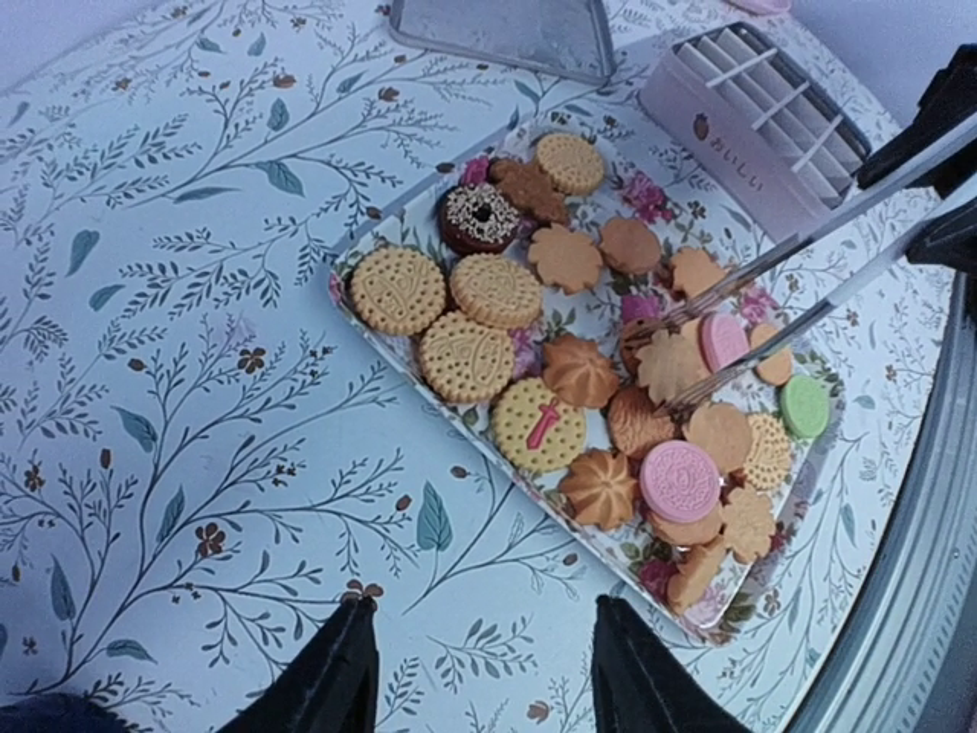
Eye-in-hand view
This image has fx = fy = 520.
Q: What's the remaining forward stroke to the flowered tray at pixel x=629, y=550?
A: 12.2 cm.
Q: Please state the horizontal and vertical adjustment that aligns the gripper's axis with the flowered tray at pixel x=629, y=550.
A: Right by 7.5 cm / down by 11.0 cm.
